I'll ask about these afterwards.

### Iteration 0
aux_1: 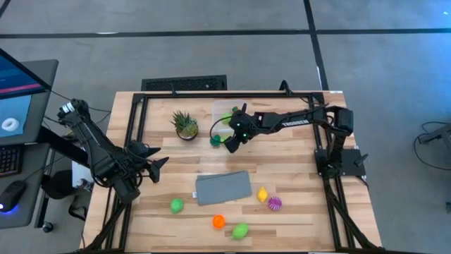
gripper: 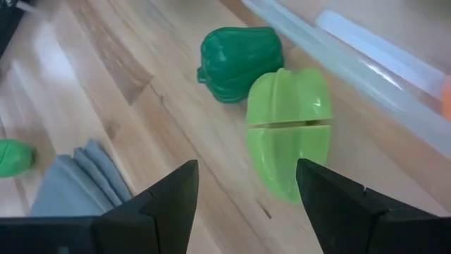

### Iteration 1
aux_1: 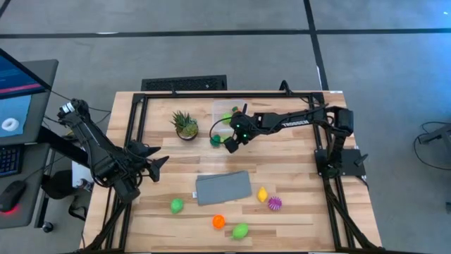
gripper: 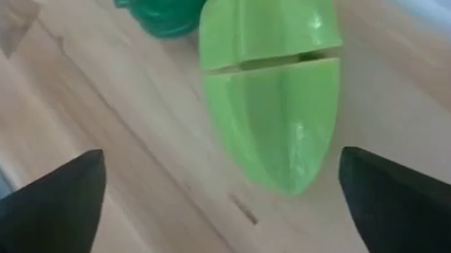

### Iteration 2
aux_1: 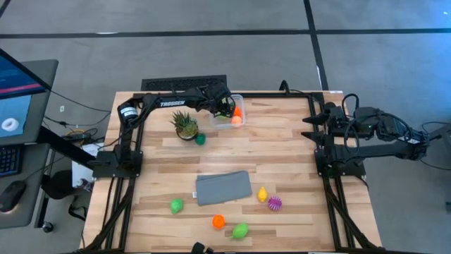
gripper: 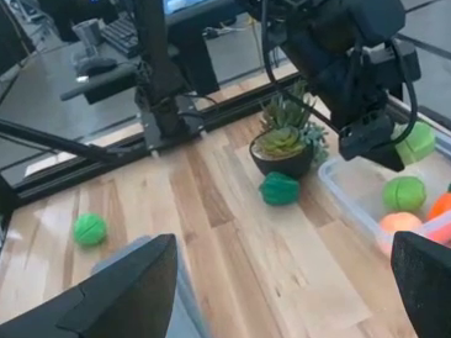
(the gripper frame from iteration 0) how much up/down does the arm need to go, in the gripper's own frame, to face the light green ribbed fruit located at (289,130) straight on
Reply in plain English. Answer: Approximately 0.4 in up.
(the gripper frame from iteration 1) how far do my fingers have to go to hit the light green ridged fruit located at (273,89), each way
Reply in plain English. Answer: 0.7 in to the right, 0.6 in up and 0.8 in forward to get there.
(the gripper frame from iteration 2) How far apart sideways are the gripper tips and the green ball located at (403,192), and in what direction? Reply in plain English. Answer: Maybe 7.2 in to the right.
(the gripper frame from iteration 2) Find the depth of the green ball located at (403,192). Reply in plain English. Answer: Approximately 19.7 in.
